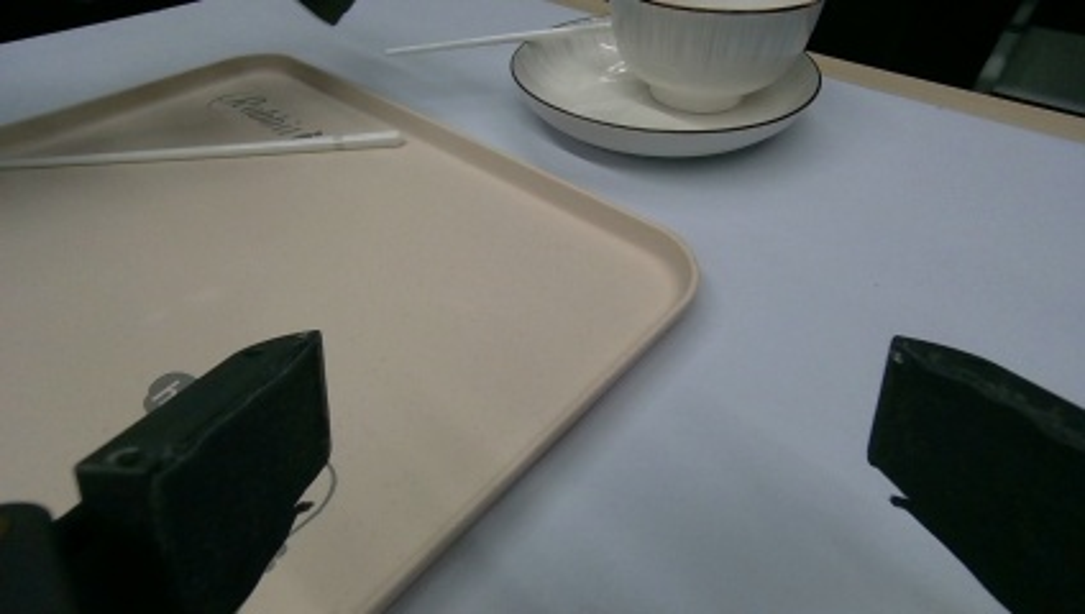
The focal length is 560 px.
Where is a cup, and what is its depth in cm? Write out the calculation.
Location: (710, 49)
Opposite edges: (623, 56), (797, 56)
Apparent span = 797 − 623 = 174 px
Real span ≈ 9.1 cm
Depth = focal length × real span / apparent span = 560 × 9.1 / 174 = 29.3 cm
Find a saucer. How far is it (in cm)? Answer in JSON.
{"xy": [584, 95], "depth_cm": 34.9}
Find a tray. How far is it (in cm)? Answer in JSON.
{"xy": [487, 287], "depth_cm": 23.5}
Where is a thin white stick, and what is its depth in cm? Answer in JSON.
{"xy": [367, 139], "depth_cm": 32.0}
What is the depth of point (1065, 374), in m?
0.199
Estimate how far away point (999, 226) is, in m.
0.259
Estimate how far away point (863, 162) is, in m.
0.299
